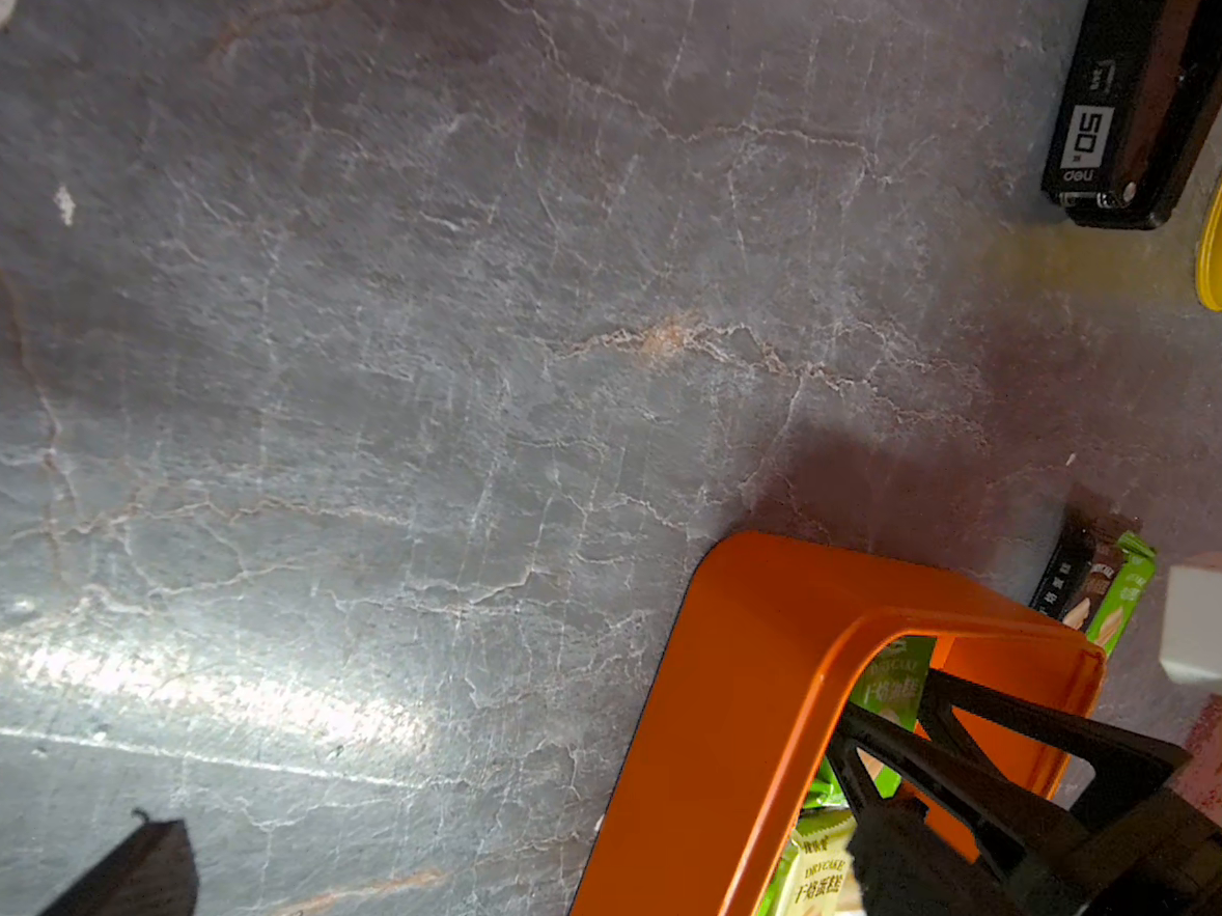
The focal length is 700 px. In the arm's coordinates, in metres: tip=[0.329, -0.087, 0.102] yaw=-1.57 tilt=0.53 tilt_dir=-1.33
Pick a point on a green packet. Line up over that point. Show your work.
Green packet: pixel (897, 673)
Where the gripper would land: (341, 560)
Gap right in the picture ≈ 0.199 m
Gap up in the picture ≈ -0.086 m
Picture right, in the arm's axes = (cos(yaw), sin(yaw)) = (cos(-1.57), sin(-1.57)) = (0.001, -1.000)
Picture up, in the arm's axes = (-sin(yaw), cos(yaw)) = (1.000, 0.001)
Move = gap right * picture right + gap up * picture up = 0.199 * (0.001, -1.000) + (-0.086) * (1.000, 0.001) = (-0.086, -0.199) m
New position = tip + move = (0.329, -0.087) + (-0.086, -0.199) = (0.243, -0.286) m
Distance to move = sqrt((-0.086)^2 + (-0.199)^2) = 0.217 m
Lined up already (within 0.02 m)? 0.217 >= 0.02, so no
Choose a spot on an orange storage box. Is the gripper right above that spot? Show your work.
Orange storage box: pixel (794, 608)
Where the gripper would land: (341, 560)
Gap right in the picture ≈ 0.120 m
Gap up in the picture ≈ -0.030 m
Picture right, in the arm's axes = (cos(yaw), sin(yaw)) = (cos(-1.57), sin(-1.57)) = (0.001, -1.000)
Picture up, in the arm's axes = (-sin(yaw), cos(yaw)) = (1.000, 0.001)
Move = gap right * picture right + gap up * picture up = 0.120 * (0.001, -1.000) + (-0.030) * (1.000, 0.001) = (-0.030, -0.120) m
New position = tip + move = (0.329, -0.087) + (-0.030, -0.120) = (0.299, -0.207) m
Distance to move = sqrt((-0.030)^2 + (-0.120)^2) = 0.124 m
Lined up (within 0.02 m)? 0.124 >= 0.02, so no
